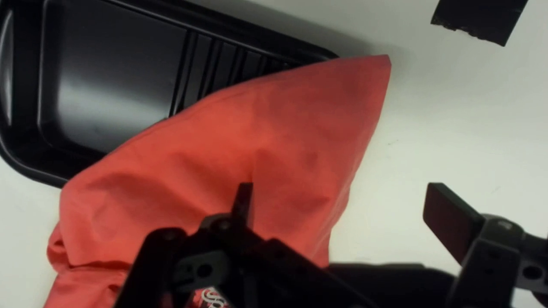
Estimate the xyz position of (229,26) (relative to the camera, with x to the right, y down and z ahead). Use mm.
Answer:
(-28, -80, 199)

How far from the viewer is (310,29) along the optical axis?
0.673 ft

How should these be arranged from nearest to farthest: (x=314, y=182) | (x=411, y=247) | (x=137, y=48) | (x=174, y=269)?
(x=174, y=269)
(x=314, y=182)
(x=137, y=48)
(x=411, y=247)

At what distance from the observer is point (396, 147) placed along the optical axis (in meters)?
0.228

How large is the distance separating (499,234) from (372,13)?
0.147 meters

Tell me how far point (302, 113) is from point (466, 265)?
0.124 metres

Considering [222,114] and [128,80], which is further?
[128,80]

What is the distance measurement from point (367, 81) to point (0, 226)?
1.102ft

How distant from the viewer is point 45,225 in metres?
0.283

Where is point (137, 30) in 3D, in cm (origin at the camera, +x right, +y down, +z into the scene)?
(-9.3, -8.4, 21.6)

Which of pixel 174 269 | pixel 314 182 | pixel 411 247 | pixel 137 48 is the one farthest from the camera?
pixel 411 247

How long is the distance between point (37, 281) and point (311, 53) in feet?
1.093

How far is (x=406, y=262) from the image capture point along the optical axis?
0.263 meters

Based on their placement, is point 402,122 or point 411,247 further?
point 411,247

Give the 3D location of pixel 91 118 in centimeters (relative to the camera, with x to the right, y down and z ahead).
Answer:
(-14.0, -2.7, 24.4)

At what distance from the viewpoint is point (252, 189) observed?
14.9 cm

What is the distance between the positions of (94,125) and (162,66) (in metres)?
0.075

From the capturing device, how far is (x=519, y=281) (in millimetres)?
115

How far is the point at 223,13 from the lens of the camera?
20.7 centimetres

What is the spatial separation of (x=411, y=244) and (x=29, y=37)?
12.72 inches

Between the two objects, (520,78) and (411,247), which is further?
(411,247)

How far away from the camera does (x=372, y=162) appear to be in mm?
234

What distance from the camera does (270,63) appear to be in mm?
215
